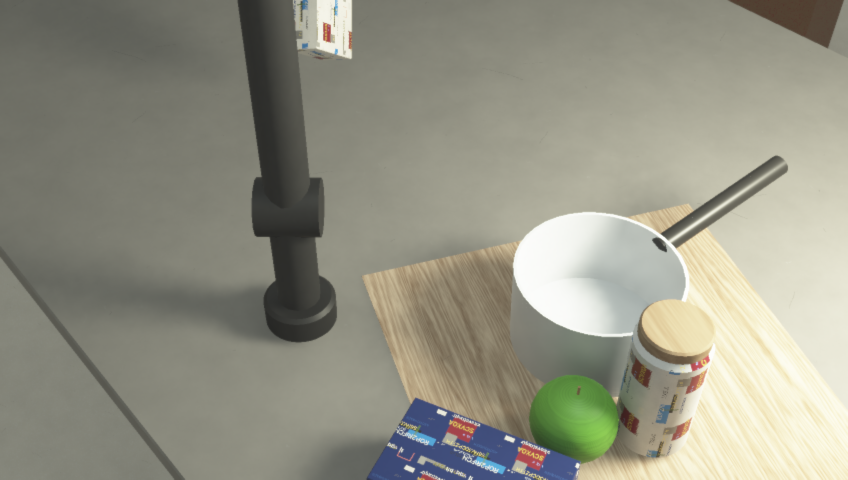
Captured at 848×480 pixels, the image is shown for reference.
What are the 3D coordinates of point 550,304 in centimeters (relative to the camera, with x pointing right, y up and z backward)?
(13.5, -6.9, -106.3)

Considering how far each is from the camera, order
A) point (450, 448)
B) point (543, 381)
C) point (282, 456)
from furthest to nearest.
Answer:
1. point (543, 381)
2. point (282, 456)
3. point (450, 448)

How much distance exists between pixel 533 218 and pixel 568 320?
166 mm

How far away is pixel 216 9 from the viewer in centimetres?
150.6

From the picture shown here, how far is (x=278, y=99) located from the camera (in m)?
0.836

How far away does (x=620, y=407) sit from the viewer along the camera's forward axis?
3.009ft

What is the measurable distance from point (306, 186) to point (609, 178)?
1.493 ft

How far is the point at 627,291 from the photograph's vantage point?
1.078 metres

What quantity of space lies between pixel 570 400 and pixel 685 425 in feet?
0.360

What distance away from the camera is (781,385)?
99.1cm

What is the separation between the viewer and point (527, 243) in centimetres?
101.1

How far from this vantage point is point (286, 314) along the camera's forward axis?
101.0 centimetres

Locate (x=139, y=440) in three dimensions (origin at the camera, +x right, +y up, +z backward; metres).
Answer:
(-0.586, -0.413, -2.053)

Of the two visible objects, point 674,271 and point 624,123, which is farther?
point 624,123

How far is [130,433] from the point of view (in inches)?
81.33

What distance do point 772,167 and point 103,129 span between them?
2.690 ft

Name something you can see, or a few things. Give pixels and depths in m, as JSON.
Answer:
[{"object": "pot", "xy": [604, 283], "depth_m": 1.086}]
